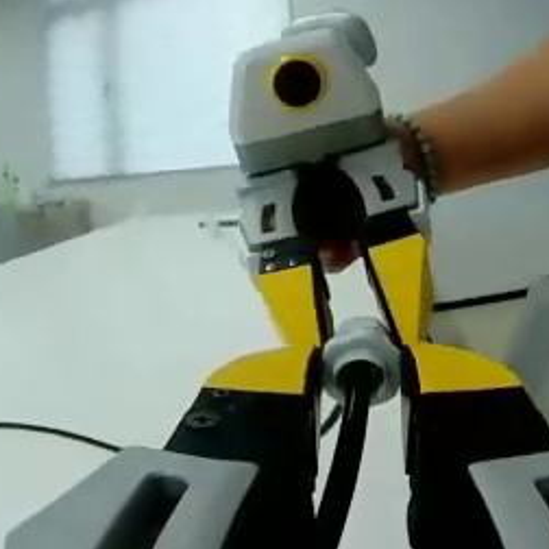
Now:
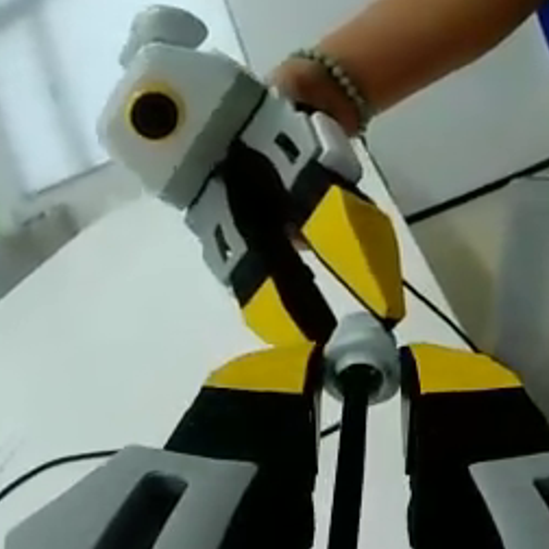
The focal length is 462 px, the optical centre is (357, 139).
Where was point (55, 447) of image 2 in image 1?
[14, 411]
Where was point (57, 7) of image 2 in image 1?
[131, 12]
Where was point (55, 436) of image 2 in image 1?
[16, 404]
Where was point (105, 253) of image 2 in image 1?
[115, 257]
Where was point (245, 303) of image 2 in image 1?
moved
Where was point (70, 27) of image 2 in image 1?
[140, 35]
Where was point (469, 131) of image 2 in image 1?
[498, 237]
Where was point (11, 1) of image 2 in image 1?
out of view
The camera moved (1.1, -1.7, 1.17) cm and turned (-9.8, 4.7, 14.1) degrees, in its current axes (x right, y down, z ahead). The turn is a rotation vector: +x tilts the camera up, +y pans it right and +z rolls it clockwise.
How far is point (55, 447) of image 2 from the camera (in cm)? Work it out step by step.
Same point in image 1: (14, 411)
Lens distortion: too large to triangulate
Depth ~ 36.4 cm
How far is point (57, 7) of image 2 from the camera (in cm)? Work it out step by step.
Same point in image 1: (131, 12)
Lens distortion: too large to triangulate
Depth ~ 240.1 cm
